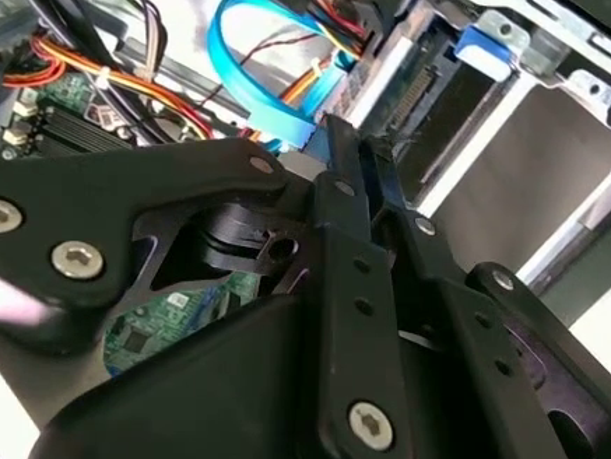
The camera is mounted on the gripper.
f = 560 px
When the point at (199, 58) and the point at (417, 419) are compared by camera distance, the farther is the point at (199, 58).
When the point at (381, 444) and the point at (171, 52) are compared by camera distance, the farther is the point at (171, 52).
When the point at (213, 205) and the point at (118, 265) are compared by camera distance, the farther is the point at (213, 205).
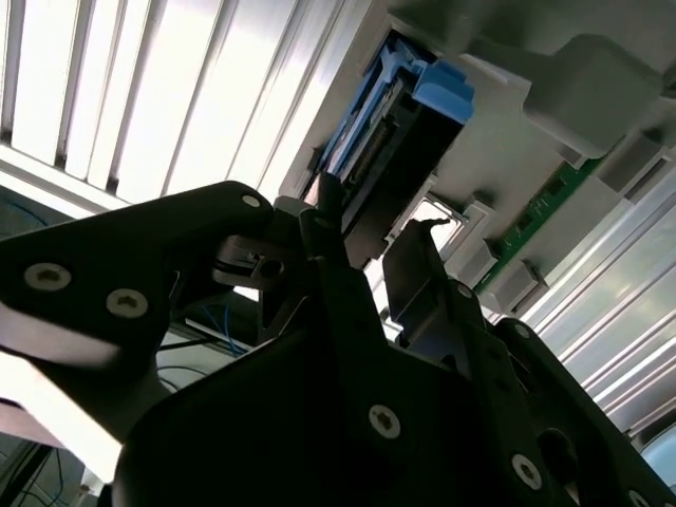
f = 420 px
When the point at (70, 199) and the point at (503, 405) are compared by camera distance, the farther is the point at (70, 199).
When the point at (626, 402) and the point at (305, 18) are compared by camera distance, the farther is the point at (626, 402).
When the point at (467, 47) and the point at (183, 231) are compared by camera distance, the farther is the point at (467, 47).
